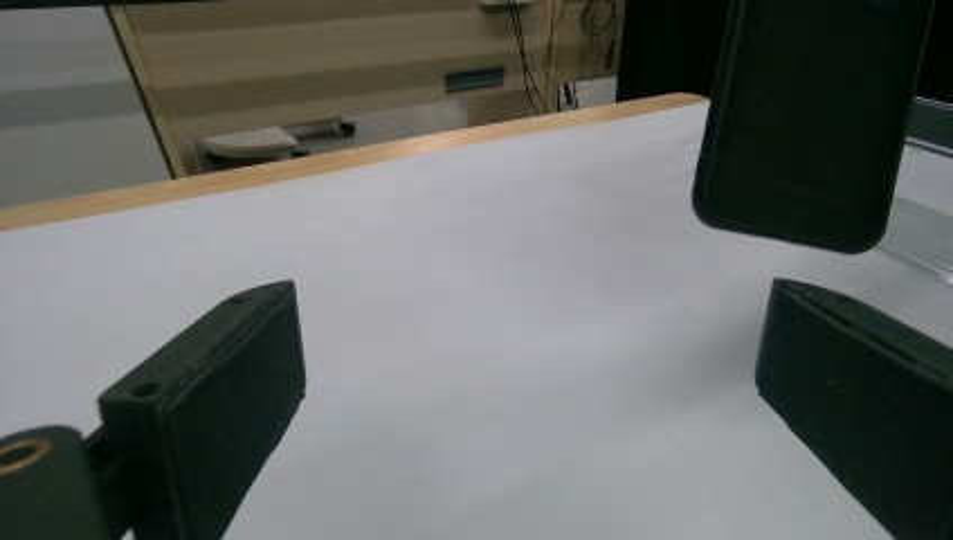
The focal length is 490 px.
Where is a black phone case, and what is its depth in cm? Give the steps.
Pixel: (819, 64)
Edge pixels: (715, 92), (904, 130)
Span in the image = √((904 - 715)² + (130 - 92)²) = 193 px
True span ≈ 7.6 cm
Distance = focal length × true span / span in the image = 490 × 7.6 / 193 = 19.3 cm
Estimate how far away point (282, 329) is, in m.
0.084
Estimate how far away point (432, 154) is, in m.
0.452
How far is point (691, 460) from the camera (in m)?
0.198
